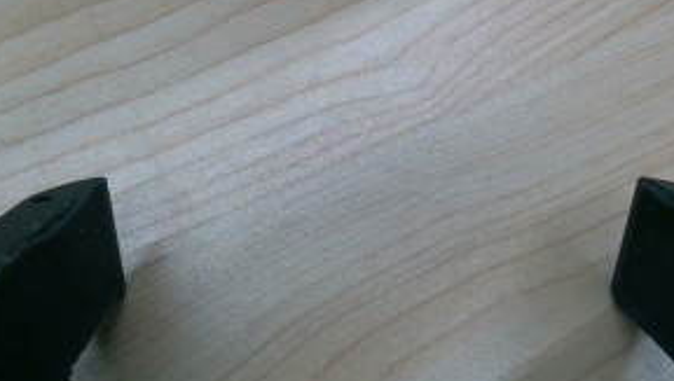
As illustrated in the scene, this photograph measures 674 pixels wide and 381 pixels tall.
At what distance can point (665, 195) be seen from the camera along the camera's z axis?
0.076 metres

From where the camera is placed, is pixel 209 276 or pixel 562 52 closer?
pixel 209 276

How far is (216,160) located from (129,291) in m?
0.031

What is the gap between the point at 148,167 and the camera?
0.340 feet

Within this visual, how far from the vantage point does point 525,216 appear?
0.333ft

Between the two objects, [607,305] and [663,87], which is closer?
[607,305]

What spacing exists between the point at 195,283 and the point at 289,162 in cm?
3.1

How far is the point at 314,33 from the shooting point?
0.389ft

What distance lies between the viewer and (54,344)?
0.066 meters

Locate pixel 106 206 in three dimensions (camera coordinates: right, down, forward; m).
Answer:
(-0.036, 0.003, 0.080)

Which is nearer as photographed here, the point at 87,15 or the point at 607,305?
the point at 607,305

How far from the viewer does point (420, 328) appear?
0.303ft

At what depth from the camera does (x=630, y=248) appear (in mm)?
82

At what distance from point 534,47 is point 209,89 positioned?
0.245ft

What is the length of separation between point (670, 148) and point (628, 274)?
0.039 metres

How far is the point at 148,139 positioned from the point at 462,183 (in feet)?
0.215

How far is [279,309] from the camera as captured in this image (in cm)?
9.3

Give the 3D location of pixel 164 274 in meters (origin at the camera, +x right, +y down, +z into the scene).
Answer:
(-0.033, 0.016, 0.095)

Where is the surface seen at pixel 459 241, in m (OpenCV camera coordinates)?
(0.024, 0.010, 0.099)

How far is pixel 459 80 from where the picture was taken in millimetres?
114

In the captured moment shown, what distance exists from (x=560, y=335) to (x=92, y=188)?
0.084 metres
